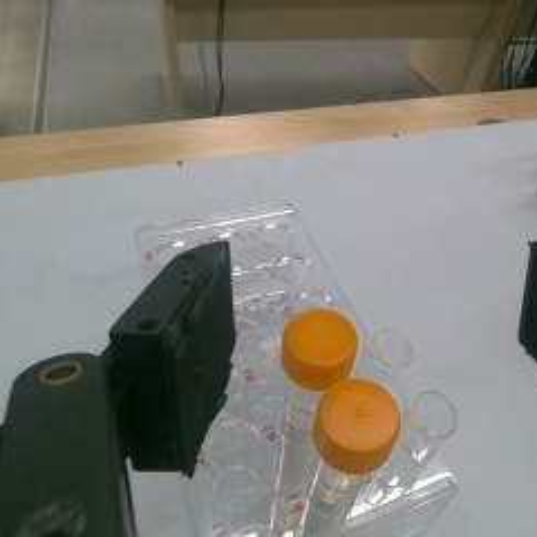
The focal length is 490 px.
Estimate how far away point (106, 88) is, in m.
1.861
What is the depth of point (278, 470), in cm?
15.6
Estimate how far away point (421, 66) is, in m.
2.154
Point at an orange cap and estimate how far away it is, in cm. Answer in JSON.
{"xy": [356, 428], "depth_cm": 11.5}
